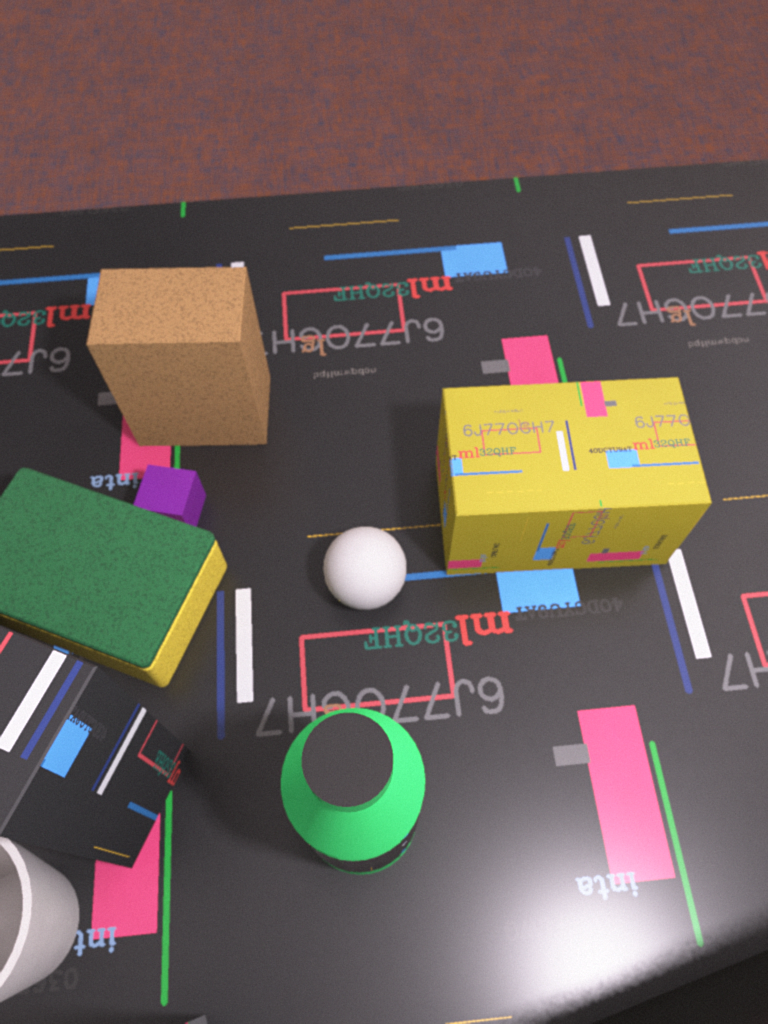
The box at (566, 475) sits 388 mm from the camera.
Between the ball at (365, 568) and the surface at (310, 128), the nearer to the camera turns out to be the ball at (365, 568).
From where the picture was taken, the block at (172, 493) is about 437 mm away.
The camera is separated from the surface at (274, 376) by 505 mm.
